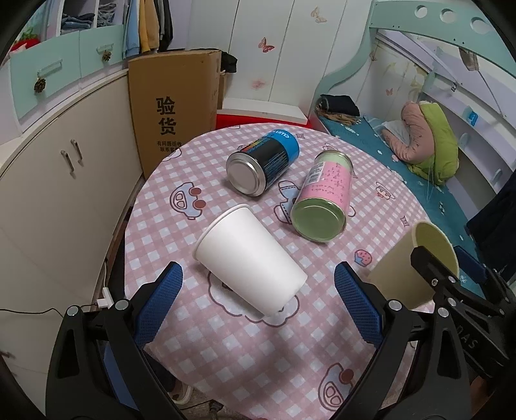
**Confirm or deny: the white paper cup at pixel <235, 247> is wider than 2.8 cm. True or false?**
true

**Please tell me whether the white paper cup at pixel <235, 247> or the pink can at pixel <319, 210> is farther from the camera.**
the pink can

